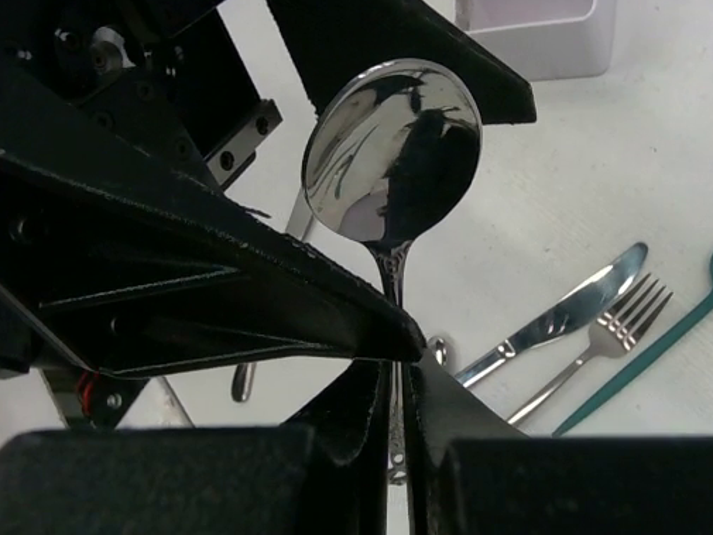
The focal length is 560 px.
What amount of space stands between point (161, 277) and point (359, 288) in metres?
0.043

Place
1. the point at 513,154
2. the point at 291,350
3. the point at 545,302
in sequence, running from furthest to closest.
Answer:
the point at 513,154 > the point at 545,302 > the point at 291,350

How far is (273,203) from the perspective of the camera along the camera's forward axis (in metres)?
0.514

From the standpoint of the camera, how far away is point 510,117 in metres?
0.156

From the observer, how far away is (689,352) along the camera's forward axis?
31.5cm

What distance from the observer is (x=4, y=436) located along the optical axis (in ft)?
2.063

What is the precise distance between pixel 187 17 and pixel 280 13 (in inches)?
1.22

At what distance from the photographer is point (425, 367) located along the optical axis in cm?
10.6

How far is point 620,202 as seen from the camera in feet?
1.163

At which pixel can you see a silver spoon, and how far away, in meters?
[393,157], 0.129 meters

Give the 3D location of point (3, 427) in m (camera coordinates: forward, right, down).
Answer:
(0.634, -0.380, 0.172)

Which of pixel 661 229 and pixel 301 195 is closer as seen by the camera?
pixel 661 229

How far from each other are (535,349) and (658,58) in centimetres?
21.8

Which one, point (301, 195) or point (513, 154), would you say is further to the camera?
point (301, 195)

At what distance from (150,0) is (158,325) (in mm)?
81

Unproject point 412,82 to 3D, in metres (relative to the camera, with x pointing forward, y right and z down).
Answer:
(0.125, 0.013, -0.042)

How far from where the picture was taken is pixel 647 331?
1.080 ft

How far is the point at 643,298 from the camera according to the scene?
334mm
